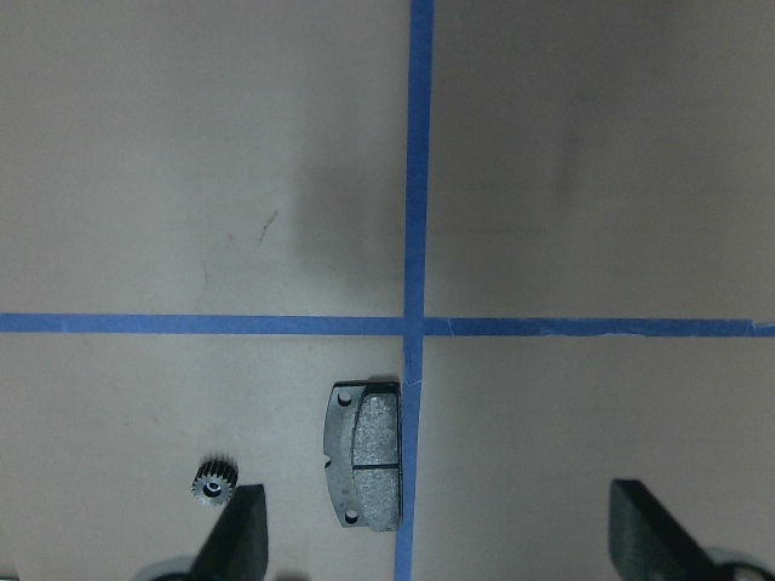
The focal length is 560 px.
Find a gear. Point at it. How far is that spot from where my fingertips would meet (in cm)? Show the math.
Where the fingertips would meet: pixel (434, 494), depth ≈ 16.0 cm
Gear: pixel (213, 484), depth ≈ 30.4 cm
Forward = object depth - fingertip depth = 30.4 - 16.0 = 14.4 cm
Right of the fingertips ≈ -10.8 cm
Down from the fingertips ≈ 4.7 cm
Straight-line distance = sqrt(forward^2 + right^2 + down^2) = sqrt(14.4^2 + (-10.8)^2 + 4.7^2) = 18.6 cm
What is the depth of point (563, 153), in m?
0.259
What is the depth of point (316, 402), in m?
0.295
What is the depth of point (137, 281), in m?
0.270
